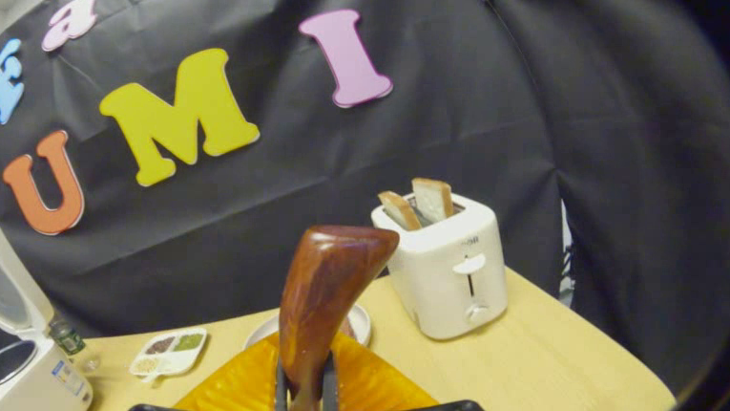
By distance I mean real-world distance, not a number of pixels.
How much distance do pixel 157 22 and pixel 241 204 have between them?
61.5 cm

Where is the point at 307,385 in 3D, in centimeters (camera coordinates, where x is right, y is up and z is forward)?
(-1.7, -7.6, 9.5)

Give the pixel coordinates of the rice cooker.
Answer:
[21, 383]

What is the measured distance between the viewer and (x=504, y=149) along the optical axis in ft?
2.494

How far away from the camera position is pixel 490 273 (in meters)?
0.334

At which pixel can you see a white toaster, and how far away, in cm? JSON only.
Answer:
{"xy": [451, 268], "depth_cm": 32.3}

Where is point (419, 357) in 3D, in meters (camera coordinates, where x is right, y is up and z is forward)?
(0.079, -0.213, 0.340)

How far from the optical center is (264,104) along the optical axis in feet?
2.164

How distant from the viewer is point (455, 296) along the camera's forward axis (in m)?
0.332

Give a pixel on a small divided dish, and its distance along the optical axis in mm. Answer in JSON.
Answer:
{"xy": [170, 352], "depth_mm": 434}

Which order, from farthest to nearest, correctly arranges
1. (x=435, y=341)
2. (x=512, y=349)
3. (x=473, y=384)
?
(x=435, y=341), (x=512, y=349), (x=473, y=384)

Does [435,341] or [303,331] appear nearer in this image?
[303,331]

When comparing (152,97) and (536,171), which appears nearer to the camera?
(152,97)

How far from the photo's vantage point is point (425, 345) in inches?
14.22

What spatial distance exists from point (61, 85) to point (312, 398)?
1.013m

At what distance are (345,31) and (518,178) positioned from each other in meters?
0.622

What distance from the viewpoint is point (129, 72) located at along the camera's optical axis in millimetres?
540

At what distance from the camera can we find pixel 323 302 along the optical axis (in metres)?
0.090

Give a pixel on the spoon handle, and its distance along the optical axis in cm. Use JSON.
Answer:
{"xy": [321, 303], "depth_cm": 8.9}

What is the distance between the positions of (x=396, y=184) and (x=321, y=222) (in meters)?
0.213

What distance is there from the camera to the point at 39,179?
1.613 feet
